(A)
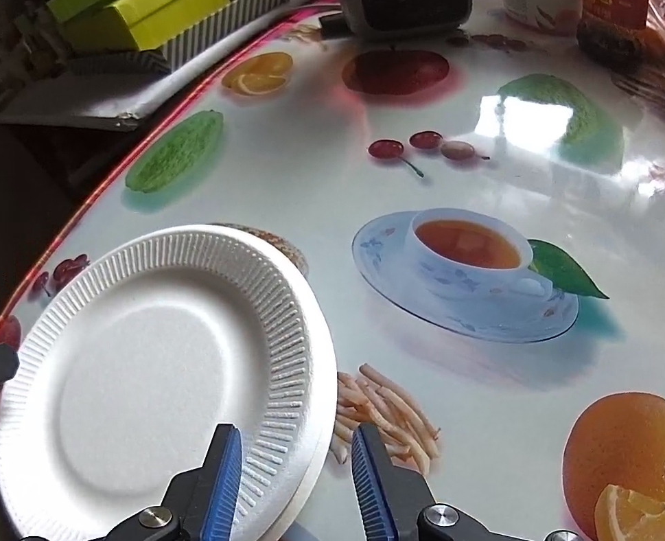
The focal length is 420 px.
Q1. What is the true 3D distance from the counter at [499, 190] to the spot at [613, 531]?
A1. 17.0 centimeters

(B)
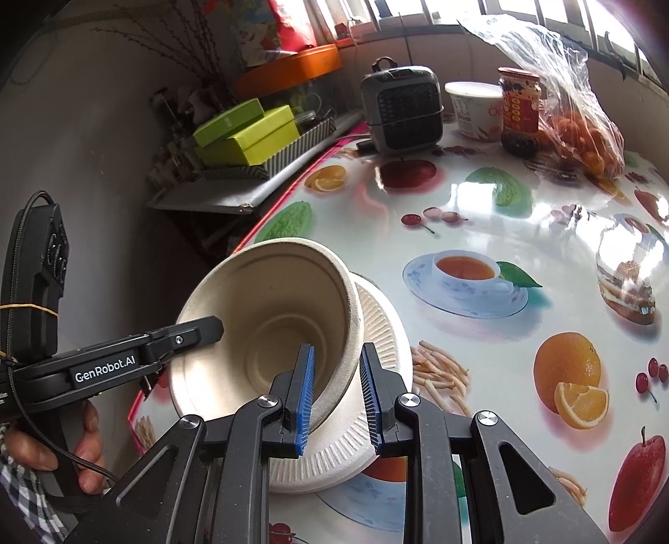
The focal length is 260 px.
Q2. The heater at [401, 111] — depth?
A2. 28.5 centimeters

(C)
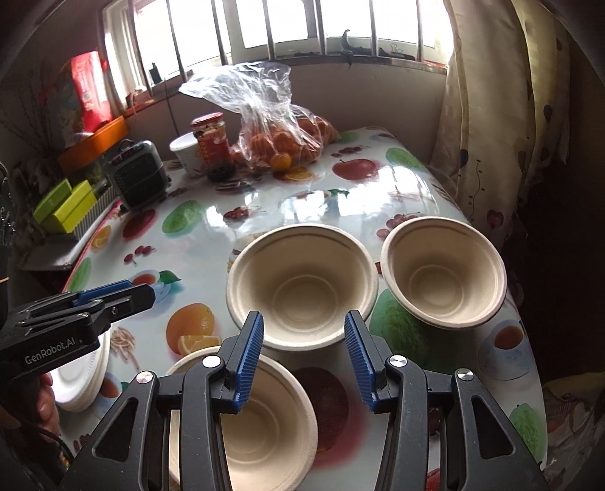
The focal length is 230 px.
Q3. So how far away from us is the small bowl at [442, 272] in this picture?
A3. 22.9 centimeters

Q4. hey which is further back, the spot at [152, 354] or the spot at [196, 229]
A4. the spot at [196, 229]

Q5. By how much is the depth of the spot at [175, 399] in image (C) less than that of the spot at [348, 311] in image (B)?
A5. 5.9 centimeters

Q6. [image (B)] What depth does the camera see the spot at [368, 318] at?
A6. 18.1 centimeters

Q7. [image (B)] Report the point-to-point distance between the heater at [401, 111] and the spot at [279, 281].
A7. 29.0 centimeters

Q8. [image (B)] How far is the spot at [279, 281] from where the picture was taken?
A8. 17.8 centimeters

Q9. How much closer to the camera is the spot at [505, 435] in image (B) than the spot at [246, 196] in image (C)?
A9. 33.2 centimeters

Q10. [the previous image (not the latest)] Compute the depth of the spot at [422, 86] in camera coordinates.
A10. 25.7 centimeters

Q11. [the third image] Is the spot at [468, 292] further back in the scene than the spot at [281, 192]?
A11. no

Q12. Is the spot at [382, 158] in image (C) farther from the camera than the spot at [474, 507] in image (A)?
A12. yes

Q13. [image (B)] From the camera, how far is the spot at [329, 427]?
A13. 13.9 centimeters

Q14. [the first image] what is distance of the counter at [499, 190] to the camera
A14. 21.1 centimeters

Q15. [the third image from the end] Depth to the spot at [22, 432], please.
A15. 15.8 centimeters

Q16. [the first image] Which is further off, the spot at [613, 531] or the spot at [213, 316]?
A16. the spot at [213, 316]

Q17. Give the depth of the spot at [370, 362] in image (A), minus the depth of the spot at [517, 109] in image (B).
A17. -5.1 centimeters

